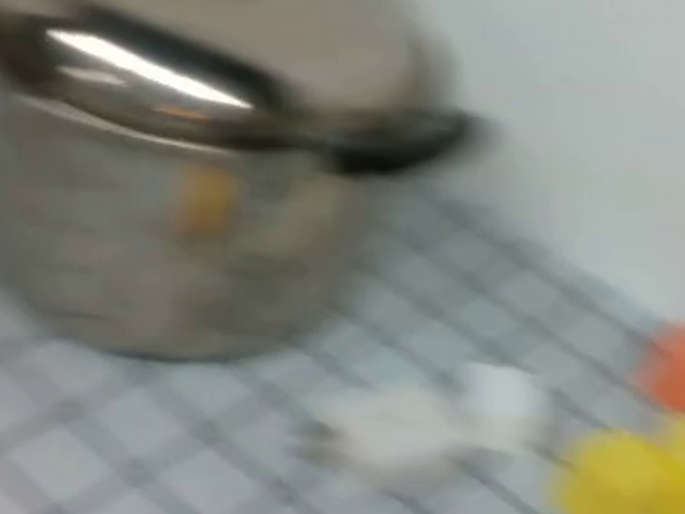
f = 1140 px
- camera-to-point (591, 392) distance: 61.4 cm
- dist point (605, 232) to point (328, 74): 26.8 cm
- camera range to point (505, 403): 55.7 cm
- depth at point (328, 74): 48.8 cm
- camera depth of point (401, 392): 55.2 cm
- point (334, 358) camera distance: 59.6 cm
- distance from camera to point (36, 458): 50.8 cm
- point (605, 232) distance to camera: 69.0 cm
